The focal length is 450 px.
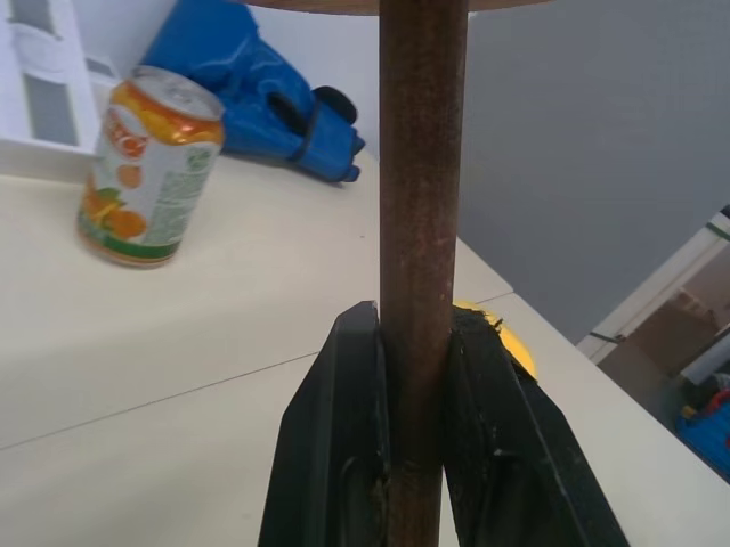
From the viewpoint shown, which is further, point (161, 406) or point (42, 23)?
point (42, 23)

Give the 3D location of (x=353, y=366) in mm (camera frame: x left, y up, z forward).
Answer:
(2, -14, 71)

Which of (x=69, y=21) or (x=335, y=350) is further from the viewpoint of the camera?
(x=69, y=21)

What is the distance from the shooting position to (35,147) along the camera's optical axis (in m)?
0.295

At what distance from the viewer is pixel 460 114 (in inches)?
2.81

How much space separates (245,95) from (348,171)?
0.518 ft

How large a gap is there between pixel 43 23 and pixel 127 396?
0.331 metres

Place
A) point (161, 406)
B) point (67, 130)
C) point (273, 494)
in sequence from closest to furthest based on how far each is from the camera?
point (273, 494) → point (161, 406) → point (67, 130)

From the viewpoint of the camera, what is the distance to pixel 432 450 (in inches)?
3.19

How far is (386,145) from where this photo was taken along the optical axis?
0.238ft

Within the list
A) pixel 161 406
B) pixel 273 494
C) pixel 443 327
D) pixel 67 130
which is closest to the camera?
pixel 273 494

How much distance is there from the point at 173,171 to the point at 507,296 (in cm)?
49.8

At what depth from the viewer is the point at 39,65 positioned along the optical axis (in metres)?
0.332

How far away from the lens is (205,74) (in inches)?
17.64

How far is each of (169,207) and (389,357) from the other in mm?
248

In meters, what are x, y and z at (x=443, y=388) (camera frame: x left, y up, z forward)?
(-0.014, -0.020, 0.079)

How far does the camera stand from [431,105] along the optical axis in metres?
0.069

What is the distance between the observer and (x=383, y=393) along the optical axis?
67 millimetres

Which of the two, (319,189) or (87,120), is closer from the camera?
(87,120)

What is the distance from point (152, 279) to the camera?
0.297 meters

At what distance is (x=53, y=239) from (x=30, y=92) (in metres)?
0.118

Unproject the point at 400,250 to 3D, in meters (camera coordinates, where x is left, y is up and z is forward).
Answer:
(-0.006, 0.004, 0.074)

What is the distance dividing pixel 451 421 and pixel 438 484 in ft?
0.061
